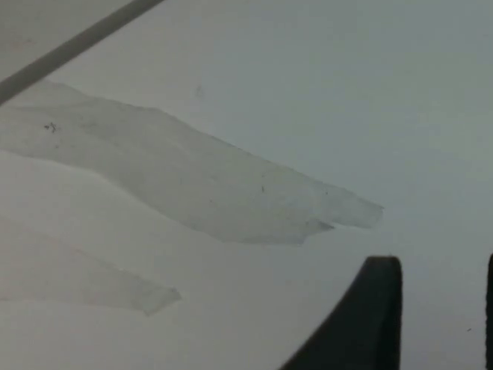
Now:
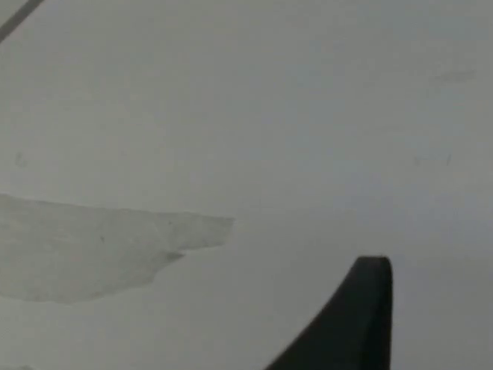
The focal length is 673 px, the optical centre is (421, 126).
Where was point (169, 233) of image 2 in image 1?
[324, 203]
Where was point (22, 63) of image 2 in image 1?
[216, 5]
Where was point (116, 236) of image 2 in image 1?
[275, 191]
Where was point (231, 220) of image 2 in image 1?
[383, 208]
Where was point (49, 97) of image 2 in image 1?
[235, 43]
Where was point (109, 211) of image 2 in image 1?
[273, 166]
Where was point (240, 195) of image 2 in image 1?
[394, 186]
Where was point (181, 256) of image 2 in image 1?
[331, 227]
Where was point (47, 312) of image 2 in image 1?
[203, 243]
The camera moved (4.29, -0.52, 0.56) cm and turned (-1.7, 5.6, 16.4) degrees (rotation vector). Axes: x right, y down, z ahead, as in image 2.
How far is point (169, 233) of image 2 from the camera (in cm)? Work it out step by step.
Same point in image 1: (324, 203)
Lens distortion: small
Corrected for the turn = (324, 203) rotated by (1.7, -5.6, -16.4) degrees = (280, 218)
Disparity in x = 280 − 169 = 111 px
Pixels from centre = 280 − 421 = -141 px
Depth = (focal length × move right − pixels from centre × move ahead) ÷ disparity = (673 × 4.29 − (-141) × 0.56) ÷ 111 = (2887.17 − (-78.96)) ÷ 111 = 2966.13 ÷ 111 = 26.7 cm
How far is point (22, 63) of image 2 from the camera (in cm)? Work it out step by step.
Same point in image 1: (216, 5)
Lens distortion: small
Corrected for the turn = (216, 5) rotated by (1.7, -5.6, -16.4) degrees = (111, 55)
Disparity in x = 111 − 22 = 89 px
Pixels from centre = 111 − 421 = -310 px
Depth = (focal length × move right − pixels from centre × move ahead) ÷ disparity = (673 × 4.29 − (-310) × 0.56) ÷ 89 = (2887.17 − (-173.6)) ÷ 89 = 3060.77 ÷ 89 = 34.4 cm
